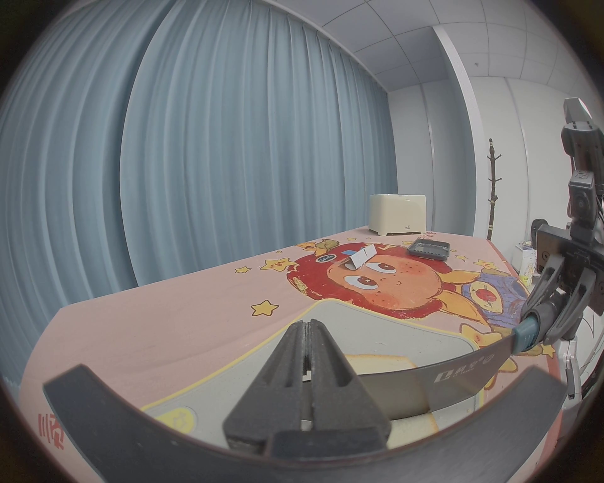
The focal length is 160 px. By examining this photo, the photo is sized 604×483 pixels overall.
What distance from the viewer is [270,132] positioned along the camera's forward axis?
0.900 meters

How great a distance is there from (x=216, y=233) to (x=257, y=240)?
247 millimetres

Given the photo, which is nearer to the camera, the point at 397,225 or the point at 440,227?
the point at 397,225

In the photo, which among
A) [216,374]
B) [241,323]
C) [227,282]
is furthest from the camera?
[227,282]

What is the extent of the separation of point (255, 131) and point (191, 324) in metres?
1.050

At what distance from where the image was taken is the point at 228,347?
139mm

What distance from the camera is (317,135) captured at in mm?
1158

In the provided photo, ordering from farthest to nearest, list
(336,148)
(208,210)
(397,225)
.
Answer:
(336,148) > (208,210) > (397,225)

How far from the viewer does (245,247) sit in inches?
36.42

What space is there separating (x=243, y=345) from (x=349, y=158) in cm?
167.7

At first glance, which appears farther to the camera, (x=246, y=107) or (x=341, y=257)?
(x=246, y=107)

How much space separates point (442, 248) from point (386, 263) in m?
0.222

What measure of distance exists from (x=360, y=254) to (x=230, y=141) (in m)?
0.919

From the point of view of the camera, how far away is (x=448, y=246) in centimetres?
37.1

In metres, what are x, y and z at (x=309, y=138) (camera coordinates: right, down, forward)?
(0.060, -0.777, 1.123)

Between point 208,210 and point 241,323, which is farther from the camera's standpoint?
point 208,210

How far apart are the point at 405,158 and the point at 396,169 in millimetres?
251

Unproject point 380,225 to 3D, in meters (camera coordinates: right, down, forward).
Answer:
(0.300, -0.058, 0.583)

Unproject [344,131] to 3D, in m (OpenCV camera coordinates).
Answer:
(0.411, -1.053, 1.365)

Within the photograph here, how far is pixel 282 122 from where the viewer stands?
37.94 inches

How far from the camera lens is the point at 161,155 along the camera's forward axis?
546mm

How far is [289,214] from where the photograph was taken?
1.134m

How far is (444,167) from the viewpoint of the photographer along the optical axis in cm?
185.7
